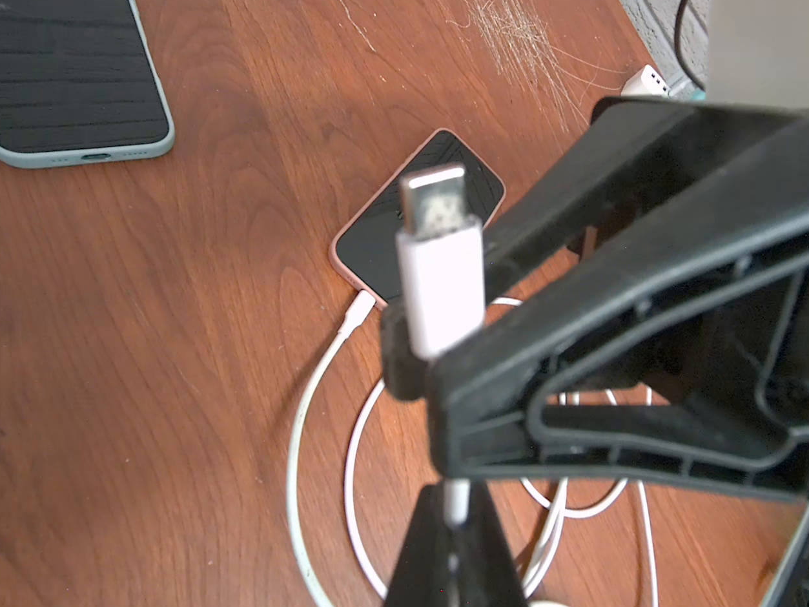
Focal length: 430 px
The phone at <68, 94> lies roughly 25.9 centimetres from the fingertips.
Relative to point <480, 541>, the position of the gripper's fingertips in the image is higher.
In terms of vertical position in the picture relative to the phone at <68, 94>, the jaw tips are further down.
